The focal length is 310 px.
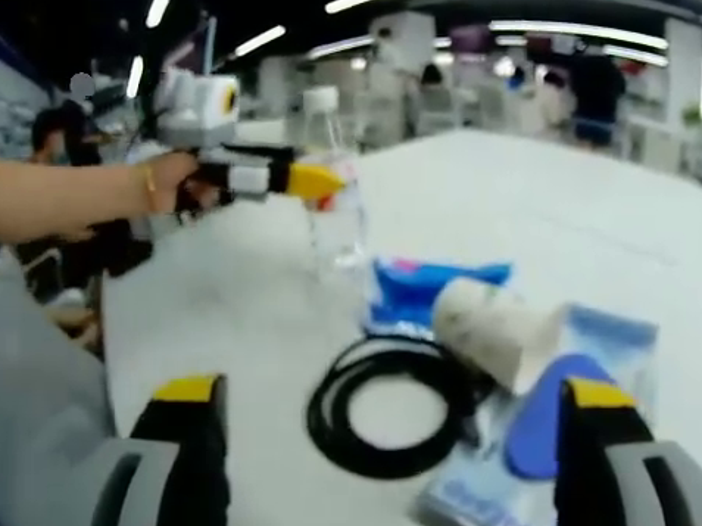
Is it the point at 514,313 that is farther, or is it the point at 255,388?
the point at 255,388

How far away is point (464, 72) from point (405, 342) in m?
3.56

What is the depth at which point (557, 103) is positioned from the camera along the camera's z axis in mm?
1948

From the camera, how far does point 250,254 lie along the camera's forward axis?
419 mm

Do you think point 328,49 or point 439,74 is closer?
point 439,74

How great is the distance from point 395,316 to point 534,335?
13.4 centimetres

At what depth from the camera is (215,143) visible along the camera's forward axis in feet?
0.84

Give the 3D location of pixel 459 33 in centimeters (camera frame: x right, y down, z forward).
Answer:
(115.9, -259.1, 267.3)

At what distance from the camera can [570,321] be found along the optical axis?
0.22 metres

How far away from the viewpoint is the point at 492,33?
257.7cm

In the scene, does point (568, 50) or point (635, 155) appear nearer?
point (635, 155)

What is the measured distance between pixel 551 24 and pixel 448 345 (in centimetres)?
503.7

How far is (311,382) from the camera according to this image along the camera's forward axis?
0.23 m

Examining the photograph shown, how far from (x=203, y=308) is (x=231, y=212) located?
28.7 centimetres

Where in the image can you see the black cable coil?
(390, 401)

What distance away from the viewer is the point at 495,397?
18.3 centimetres

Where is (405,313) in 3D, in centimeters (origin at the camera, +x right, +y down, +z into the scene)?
(4.7, 4.5, 27.1)

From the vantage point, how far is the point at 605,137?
5.586ft
